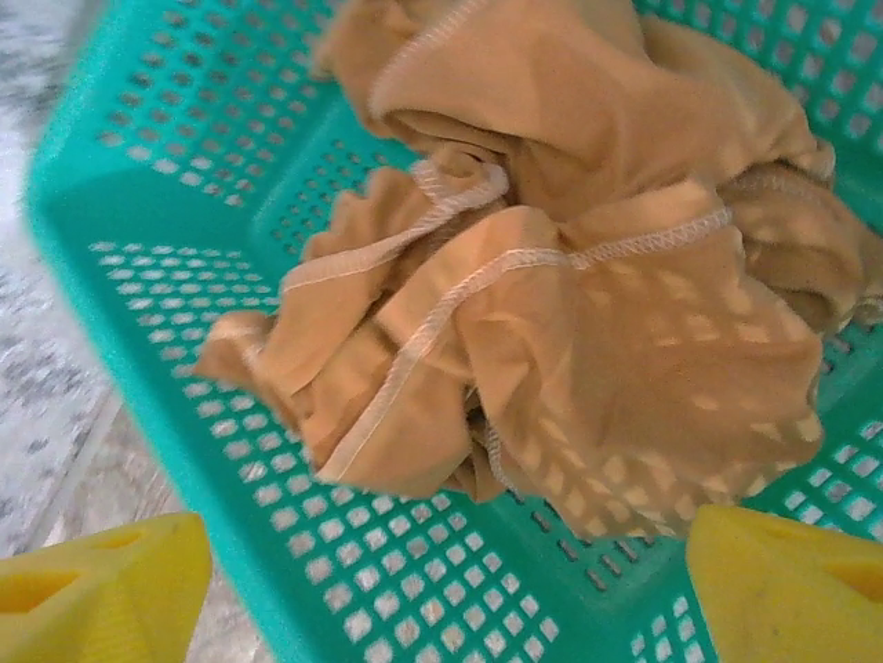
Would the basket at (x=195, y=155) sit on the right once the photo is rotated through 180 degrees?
yes
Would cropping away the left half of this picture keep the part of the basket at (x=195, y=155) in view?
no
